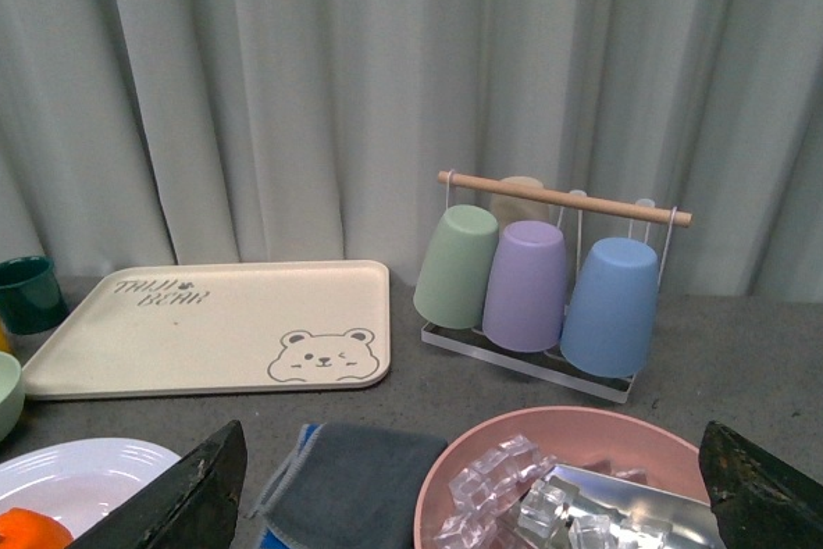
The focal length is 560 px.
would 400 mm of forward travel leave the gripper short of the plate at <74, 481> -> No
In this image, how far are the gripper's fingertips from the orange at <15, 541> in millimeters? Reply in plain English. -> The Euclidean distance from the gripper fingertips to the orange at <15, 541> is 364 mm.
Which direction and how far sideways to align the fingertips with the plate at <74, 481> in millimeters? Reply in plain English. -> The horizontal offset in the image from the tool tip to the plate at <74, 481> is 275 mm to the left.
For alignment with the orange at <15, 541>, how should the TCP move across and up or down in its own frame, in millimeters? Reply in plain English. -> The sideways and vertical offset from the gripper's axis to the orange at <15, 541> is 253 mm to the left and 220 mm down.
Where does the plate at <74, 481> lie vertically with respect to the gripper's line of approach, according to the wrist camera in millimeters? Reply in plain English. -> In the end effector frame, the vertical misalignment between the approach axis and the plate at <74, 481> is 259 mm down.
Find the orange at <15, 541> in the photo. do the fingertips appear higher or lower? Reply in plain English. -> In the photo, the fingertips appear higher than the orange at <15, 541>.
